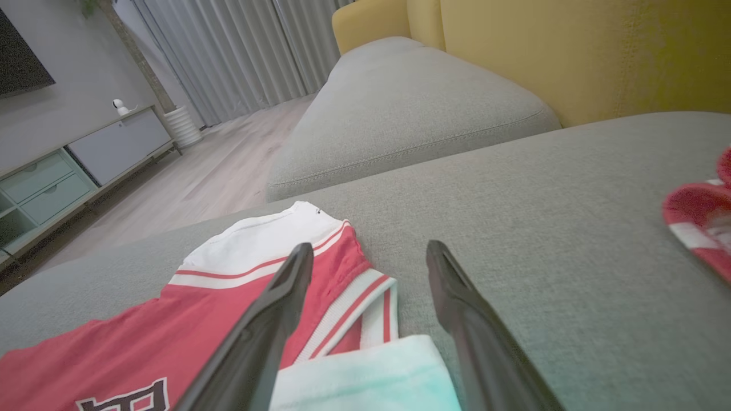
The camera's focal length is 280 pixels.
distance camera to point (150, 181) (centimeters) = 220.8
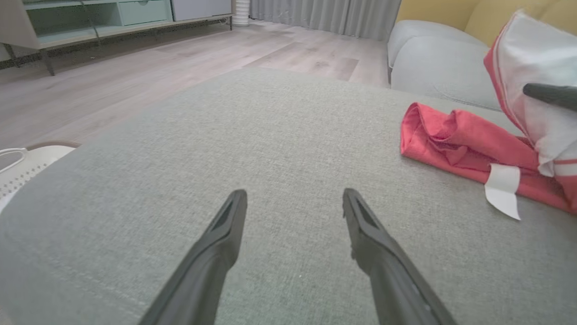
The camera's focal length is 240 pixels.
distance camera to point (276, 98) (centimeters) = 34.8
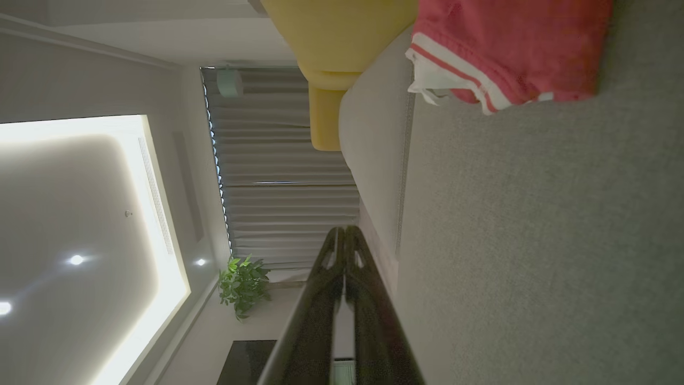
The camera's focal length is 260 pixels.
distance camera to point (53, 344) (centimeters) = 183.6
